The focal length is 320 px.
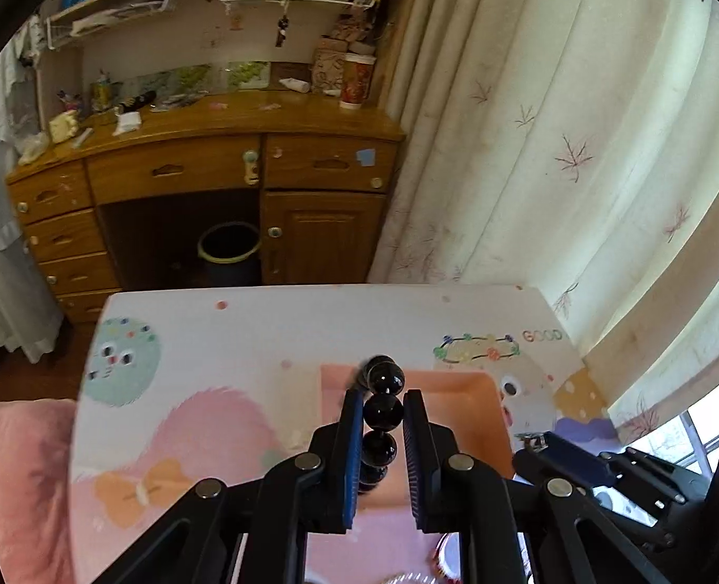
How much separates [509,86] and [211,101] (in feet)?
2.755

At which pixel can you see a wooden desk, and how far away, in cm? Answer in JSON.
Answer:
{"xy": [196, 173], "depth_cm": 68.9}

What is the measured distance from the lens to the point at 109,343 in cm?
29.5

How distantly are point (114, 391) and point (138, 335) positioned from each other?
75 mm

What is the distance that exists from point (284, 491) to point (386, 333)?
1.046ft

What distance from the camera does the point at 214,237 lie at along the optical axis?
1.108 meters

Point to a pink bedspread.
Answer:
(7, 478)

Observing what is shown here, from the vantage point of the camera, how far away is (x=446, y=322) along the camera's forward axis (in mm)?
406

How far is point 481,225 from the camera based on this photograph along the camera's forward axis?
0.478m

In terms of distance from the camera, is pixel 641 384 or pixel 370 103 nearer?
pixel 641 384

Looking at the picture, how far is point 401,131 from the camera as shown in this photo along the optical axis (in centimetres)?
75.6

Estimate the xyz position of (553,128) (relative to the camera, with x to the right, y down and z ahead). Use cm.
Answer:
(24.2, -21.7, 32.1)

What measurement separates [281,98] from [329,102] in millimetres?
153

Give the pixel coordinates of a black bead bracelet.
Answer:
(383,412)

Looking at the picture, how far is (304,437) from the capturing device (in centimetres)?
27.5

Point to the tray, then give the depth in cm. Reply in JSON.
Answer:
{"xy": [463, 383], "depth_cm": 31.6}

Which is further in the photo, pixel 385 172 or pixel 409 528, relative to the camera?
pixel 385 172

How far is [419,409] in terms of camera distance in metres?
0.101

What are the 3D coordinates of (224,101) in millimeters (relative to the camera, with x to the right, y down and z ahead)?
(-415, -590, 803)

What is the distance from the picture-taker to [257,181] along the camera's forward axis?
29.58 inches

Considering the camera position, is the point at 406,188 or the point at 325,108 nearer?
the point at 406,188
